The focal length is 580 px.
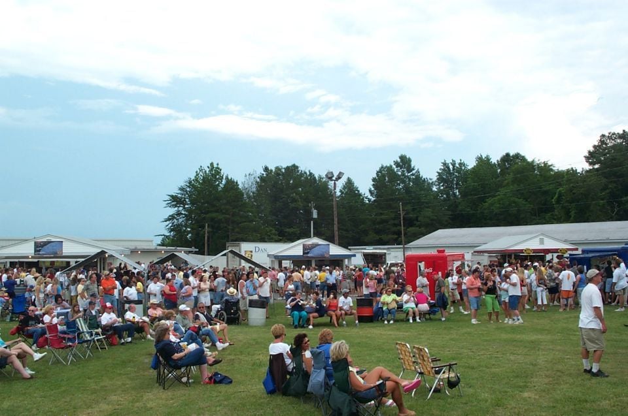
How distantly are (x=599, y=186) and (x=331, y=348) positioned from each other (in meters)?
63.8

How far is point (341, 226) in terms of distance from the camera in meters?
78.0

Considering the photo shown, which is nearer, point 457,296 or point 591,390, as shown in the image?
point 591,390

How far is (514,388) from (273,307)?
44.9 ft

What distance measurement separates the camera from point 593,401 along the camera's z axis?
710 centimetres

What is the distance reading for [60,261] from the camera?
41781 mm

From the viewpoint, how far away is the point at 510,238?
130ft

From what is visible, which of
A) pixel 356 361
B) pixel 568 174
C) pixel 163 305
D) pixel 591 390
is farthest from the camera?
pixel 568 174

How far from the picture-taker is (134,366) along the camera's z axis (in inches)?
417

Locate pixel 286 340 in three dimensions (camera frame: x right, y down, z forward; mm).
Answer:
(-649, 3102, 13547)

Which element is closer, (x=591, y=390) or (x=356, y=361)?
(x=591, y=390)

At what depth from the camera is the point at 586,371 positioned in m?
8.62

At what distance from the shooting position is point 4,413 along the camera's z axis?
24.8ft

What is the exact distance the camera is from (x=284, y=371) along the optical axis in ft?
26.6

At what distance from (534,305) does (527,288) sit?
0.63m

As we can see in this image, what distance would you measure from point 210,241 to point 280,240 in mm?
12994

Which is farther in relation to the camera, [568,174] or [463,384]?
[568,174]

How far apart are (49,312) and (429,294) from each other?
12867 mm

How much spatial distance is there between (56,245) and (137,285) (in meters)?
26.3

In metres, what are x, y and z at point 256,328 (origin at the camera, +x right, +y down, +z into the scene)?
(-1.55, 3.28, 15.73)

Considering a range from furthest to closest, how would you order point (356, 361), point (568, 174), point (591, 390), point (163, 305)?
1. point (568, 174)
2. point (163, 305)
3. point (356, 361)
4. point (591, 390)

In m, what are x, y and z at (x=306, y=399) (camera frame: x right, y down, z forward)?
(-0.10, 2.57, 7.79)

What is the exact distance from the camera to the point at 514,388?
785 cm
